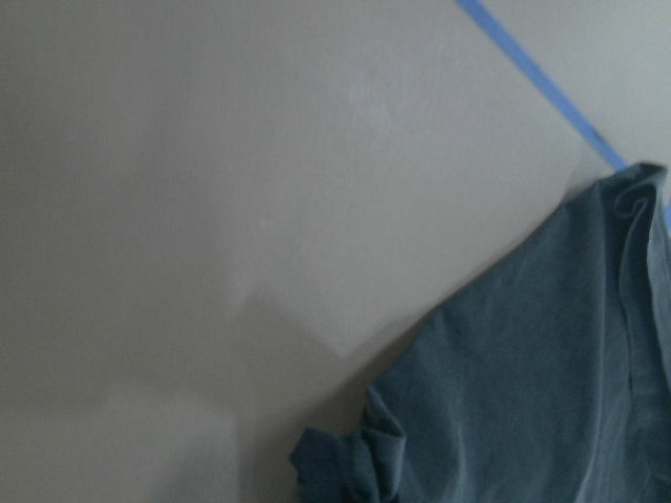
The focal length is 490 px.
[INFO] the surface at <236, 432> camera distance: 0.182 m
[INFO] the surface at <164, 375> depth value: 0.169 m
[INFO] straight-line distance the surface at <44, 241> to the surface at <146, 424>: 0.069 m
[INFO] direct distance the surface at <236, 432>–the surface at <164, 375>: 0.036 m
